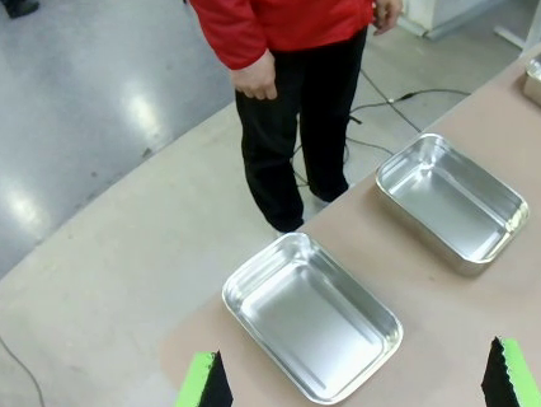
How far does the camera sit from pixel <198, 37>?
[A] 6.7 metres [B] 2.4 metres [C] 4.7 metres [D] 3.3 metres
B
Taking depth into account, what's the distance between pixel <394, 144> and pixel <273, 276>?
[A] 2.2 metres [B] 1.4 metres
B
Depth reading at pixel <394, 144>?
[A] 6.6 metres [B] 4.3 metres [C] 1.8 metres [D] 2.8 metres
C
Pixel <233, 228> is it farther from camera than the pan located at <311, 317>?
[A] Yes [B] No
A
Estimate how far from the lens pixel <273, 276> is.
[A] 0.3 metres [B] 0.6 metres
B
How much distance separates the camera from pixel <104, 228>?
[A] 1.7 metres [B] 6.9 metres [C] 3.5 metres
A
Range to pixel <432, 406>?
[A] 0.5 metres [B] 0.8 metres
A
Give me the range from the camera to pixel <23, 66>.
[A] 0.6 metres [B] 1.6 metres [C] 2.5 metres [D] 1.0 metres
C
